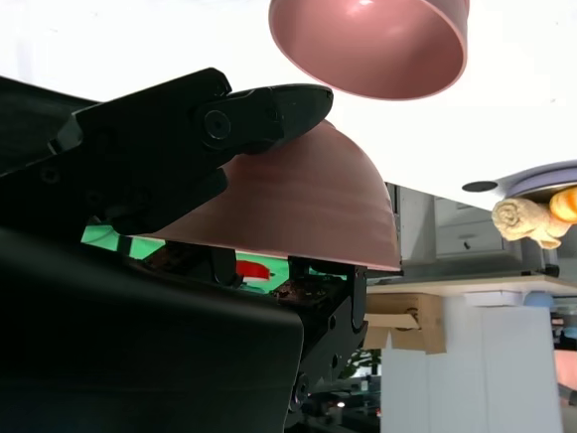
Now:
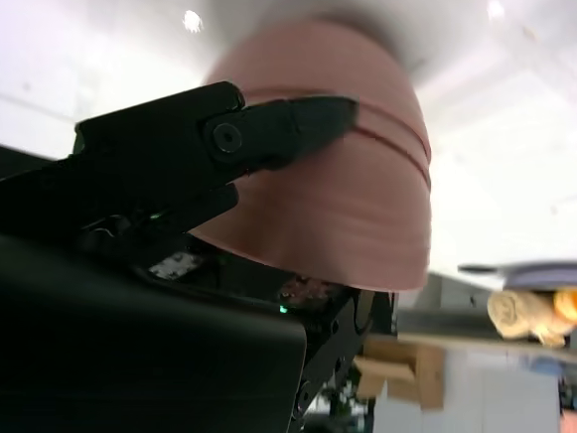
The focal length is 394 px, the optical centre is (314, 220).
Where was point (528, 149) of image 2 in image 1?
[532, 33]
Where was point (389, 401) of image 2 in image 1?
[395, 351]
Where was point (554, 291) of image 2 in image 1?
[550, 196]
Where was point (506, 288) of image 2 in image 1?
[507, 198]
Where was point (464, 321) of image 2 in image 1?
[459, 265]
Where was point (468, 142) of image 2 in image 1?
[481, 32]
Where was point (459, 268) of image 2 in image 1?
[463, 188]
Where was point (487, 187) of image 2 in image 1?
[494, 82]
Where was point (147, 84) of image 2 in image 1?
out of view
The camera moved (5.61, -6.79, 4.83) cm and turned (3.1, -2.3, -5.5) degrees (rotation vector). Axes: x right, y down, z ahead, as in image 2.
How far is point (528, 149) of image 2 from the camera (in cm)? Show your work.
Same point in image 1: (532, 33)
Lens distortion: small
Without the rotation = (532, 33) rotated by (-3.1, 2.3, 5.5) degrees = (564, 77)
Parallax in y = 77 − 149 = -72 px
Pixels from centre = 77 − 220 = -143 px
Depth = (focal length × move down − pixels from centre × move ahead) / parallax = (394 × (-6.79) − (-143) × 4.83) / (-72) = (-2675.26 − (-690.69)) / (-72) = -1984.57 / (-72) = 27.6 cm
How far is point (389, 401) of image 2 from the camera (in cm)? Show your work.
Same point in image 1: (395, 351)
Lens distortion: small
Without the rotation = (395, 351) rotated by (-3.1, 2.3, 5.5) degrees = (399, 385)
Parallax in y = 385 − 401 = -16 px
Pixels from centre = 385 − 220 = 165 px
Depth = (focal length × move down − pixels from centre × move ahead) / parallax = (394 × (-6.79) − 165 × 4.83) / (-16) = (-2675.26 − 796.95) / (-16) = -3472.21 / (-16) = 217.0 cm
